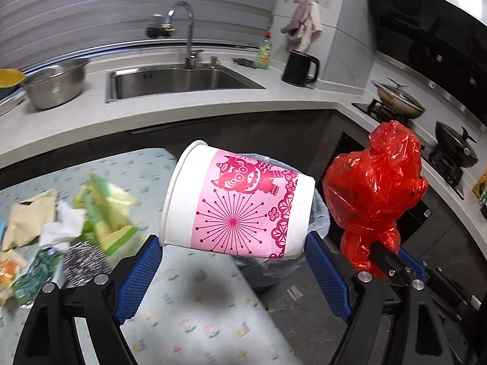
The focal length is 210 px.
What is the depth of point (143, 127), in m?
0.494
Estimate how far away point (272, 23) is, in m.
1.038
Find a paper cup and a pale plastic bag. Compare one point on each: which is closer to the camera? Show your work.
Paper cup: pixel (231, 203), depth ≈ 11.5 cm
Pale plastic bag: pixel (261, 272), depth ≈ 32.8 cm
Compare the depths: 11.5 < 32.8
Answer: paper cup
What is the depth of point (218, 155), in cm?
12.7
